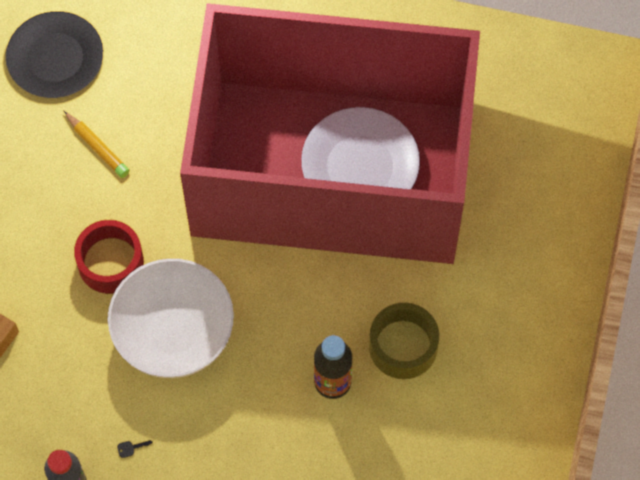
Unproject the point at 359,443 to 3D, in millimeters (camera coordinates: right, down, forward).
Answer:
(54, 280, 2669)

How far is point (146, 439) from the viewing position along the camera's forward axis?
267.2cm

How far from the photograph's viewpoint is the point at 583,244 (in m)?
2.781

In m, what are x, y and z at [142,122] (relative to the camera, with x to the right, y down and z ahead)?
(-0.261, -0.173, 2.856)

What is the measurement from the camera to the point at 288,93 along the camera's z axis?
9.416 feet

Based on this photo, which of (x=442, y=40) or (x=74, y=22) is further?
(x=74, y=22)

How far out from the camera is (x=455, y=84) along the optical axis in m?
2.795

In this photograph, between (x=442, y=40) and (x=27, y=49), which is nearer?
(x=442, y=40)

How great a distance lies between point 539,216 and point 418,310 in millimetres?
247

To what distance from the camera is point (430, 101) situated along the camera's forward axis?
2854 mm

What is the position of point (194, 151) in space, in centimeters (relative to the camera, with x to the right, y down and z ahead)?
(-16.9, -12.0, 262.1)

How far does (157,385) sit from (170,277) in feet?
0.505

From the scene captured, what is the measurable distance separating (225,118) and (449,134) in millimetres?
330

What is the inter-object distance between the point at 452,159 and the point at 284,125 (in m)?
0.251

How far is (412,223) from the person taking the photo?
2649mm

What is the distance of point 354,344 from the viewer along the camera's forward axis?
272.4 cm

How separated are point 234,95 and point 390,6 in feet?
0.911

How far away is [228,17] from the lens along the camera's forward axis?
8.817 feet

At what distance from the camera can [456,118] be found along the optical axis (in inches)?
112.37

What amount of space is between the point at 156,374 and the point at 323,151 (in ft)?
1.399

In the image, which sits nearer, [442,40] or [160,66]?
[442,40]
